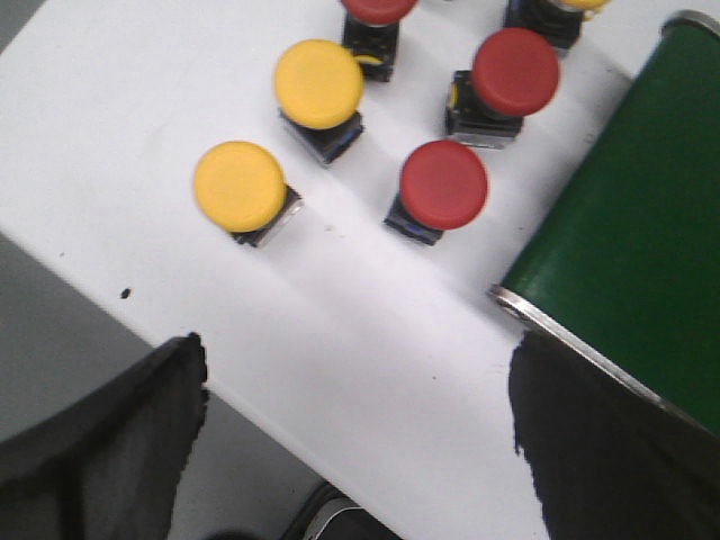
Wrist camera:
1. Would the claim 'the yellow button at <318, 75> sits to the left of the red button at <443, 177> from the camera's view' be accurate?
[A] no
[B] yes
B
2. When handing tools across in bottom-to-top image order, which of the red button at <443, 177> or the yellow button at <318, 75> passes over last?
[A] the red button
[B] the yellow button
B
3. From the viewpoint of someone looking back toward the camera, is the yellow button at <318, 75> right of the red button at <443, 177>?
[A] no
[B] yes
B
